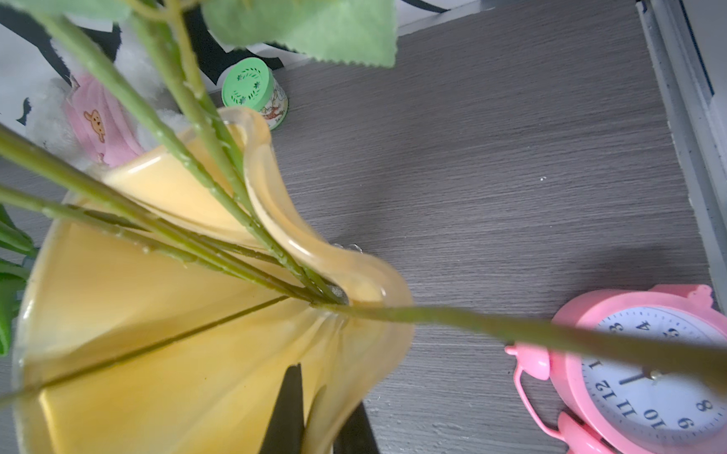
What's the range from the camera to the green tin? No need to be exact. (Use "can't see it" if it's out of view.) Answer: approximately 32 centimetres
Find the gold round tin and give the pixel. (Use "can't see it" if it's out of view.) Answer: can't see it
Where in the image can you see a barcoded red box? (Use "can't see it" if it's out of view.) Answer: can't see it
